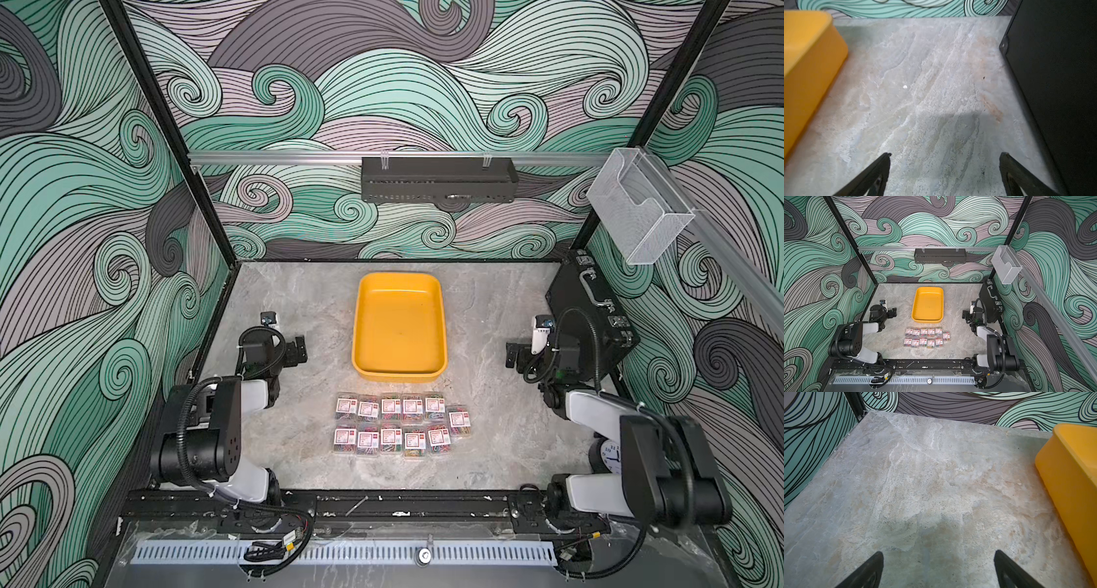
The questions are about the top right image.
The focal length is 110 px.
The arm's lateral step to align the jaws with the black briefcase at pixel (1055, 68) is 13.9 cm to the right.
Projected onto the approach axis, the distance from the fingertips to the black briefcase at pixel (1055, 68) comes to 7.6 cm.
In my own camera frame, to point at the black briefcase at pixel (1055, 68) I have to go up.
